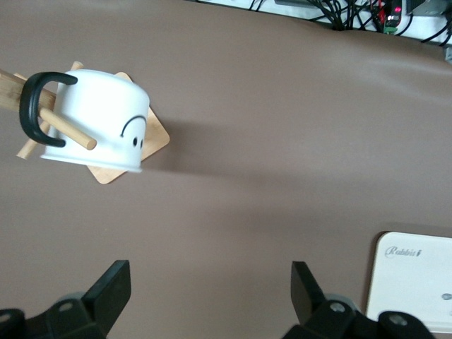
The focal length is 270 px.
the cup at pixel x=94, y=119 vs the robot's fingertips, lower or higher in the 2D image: higher
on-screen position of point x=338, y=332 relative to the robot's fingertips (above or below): below
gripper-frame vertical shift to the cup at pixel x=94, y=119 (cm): 10 up
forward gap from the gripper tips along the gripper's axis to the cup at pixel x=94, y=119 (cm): 9
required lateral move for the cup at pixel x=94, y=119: left
